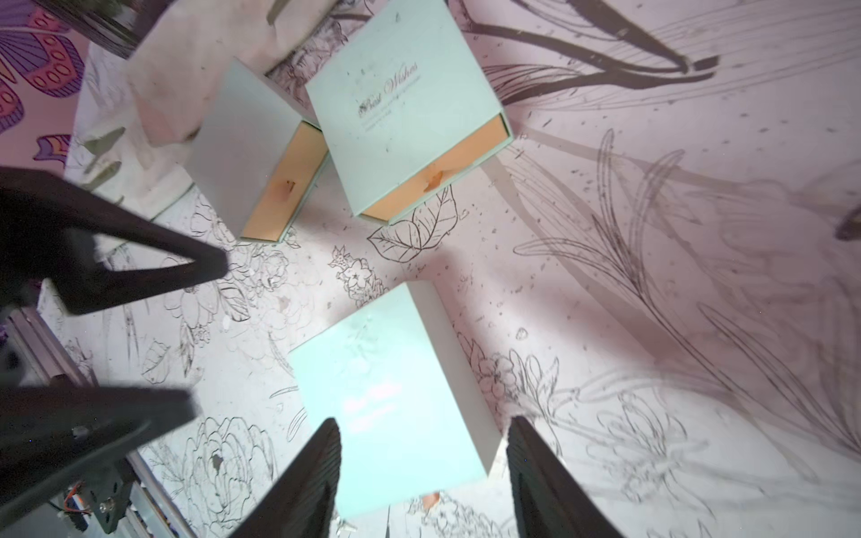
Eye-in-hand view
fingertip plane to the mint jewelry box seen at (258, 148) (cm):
15.0
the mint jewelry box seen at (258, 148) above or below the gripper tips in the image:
above
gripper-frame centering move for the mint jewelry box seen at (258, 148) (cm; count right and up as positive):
[-11.2, 6.1]
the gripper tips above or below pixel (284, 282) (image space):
below
